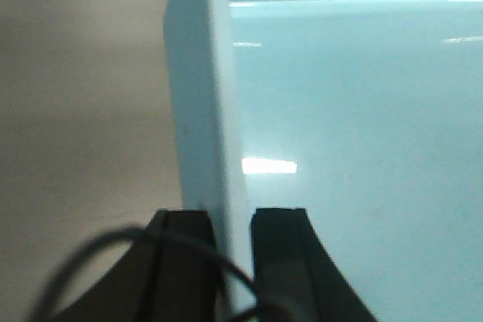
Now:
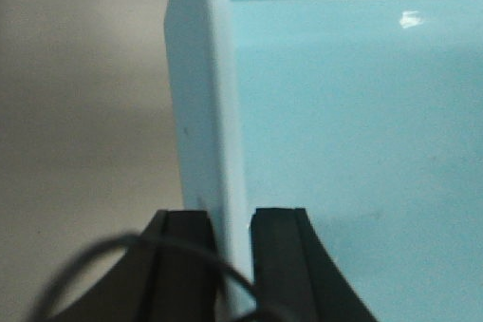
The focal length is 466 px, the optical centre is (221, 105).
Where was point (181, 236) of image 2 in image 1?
[184, 232]
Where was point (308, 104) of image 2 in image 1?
[306, 101]
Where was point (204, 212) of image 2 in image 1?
on the gripper
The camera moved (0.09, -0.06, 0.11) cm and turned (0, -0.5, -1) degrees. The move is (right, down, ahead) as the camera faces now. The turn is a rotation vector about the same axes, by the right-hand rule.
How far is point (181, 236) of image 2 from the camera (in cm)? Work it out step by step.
Same point in image 1: (184, 232)
Lens distortion: small
Without the rotation = (184, 232) rotated by (0, 0.5, 1) degrees = (186, 231)
Parallax in x = 186 - 181 = 5 px, too small to triangulate
Estimated depth ≈ 9.7 cm
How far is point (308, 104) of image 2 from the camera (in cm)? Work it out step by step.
Same point in image 1: (306, 101)
Lens distortion: small
Without the rotation = (306, 101) rotated by (0, 0.5, 1) degrees = (310, 103)
Parallax in x = 310 - 308 = 2 px, too small to triangulate
Estimated depth ≈ 19.9 cm
